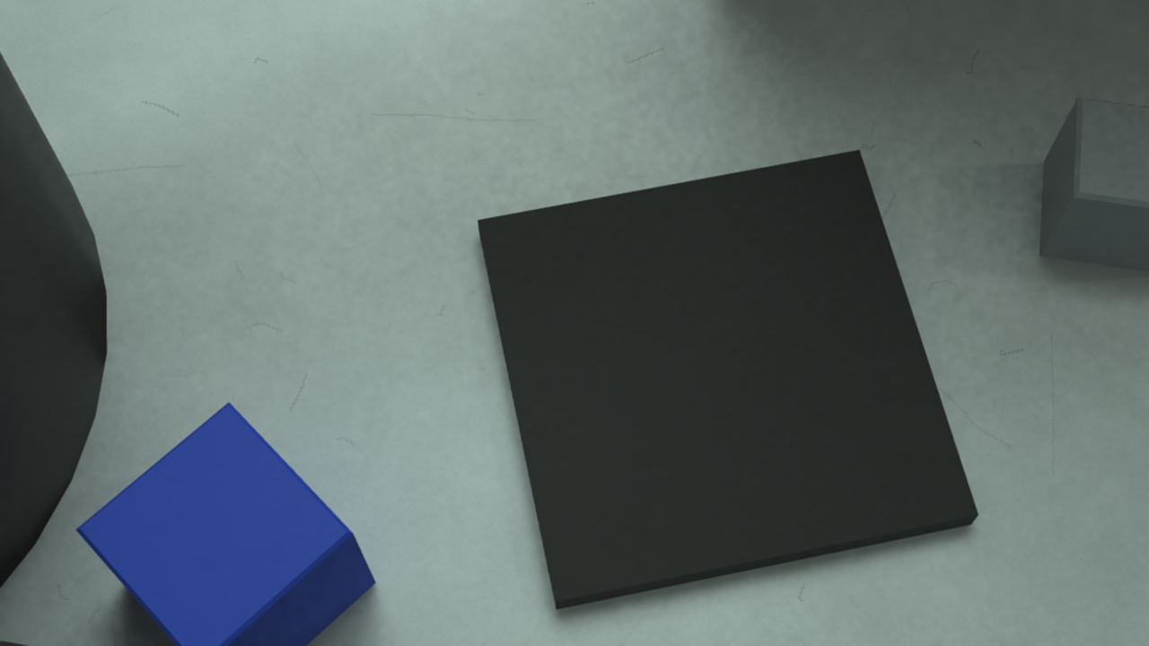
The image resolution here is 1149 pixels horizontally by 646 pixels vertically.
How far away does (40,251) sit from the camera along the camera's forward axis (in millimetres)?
337

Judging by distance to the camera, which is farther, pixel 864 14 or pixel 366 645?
pixel 864 14

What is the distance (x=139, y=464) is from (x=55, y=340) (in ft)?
0.139

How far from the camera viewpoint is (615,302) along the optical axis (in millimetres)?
385

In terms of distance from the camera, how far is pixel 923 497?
0.364 metres

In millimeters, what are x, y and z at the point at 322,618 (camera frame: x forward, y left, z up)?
(352, 57, -66)

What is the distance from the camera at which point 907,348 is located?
37.9cm

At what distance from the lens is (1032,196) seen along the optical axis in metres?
0.405

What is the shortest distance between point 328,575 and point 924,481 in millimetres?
139

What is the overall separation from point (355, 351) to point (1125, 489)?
0.189 metres

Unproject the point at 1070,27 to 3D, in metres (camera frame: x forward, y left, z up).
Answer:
(0.427, -0.135, 0.081)

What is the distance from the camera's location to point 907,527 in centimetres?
36.1

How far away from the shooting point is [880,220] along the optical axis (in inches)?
15.51

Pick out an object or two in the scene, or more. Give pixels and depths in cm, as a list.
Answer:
- tile (718, 379): 37.6 cm

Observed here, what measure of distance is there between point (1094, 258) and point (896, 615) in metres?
0.106

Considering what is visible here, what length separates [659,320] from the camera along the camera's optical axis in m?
0.383

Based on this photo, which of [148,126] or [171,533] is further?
[148,126]

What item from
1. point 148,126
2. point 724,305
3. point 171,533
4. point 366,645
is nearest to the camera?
point 171,533
